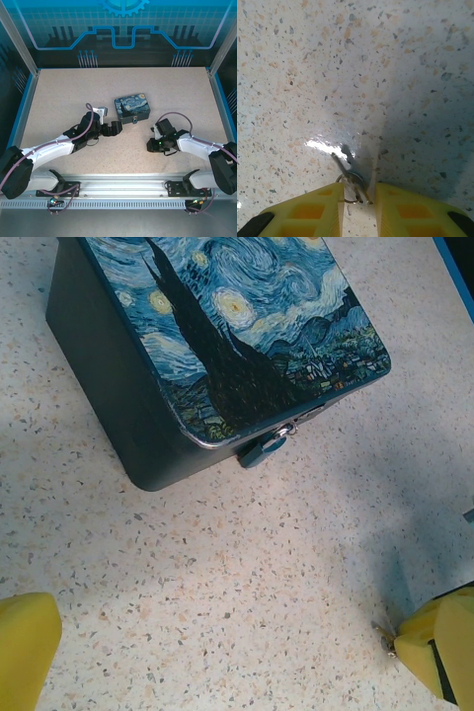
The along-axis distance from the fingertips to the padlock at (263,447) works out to fifteen centimetres.
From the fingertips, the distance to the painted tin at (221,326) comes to fourteen centimetres.
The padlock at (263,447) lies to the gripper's right.
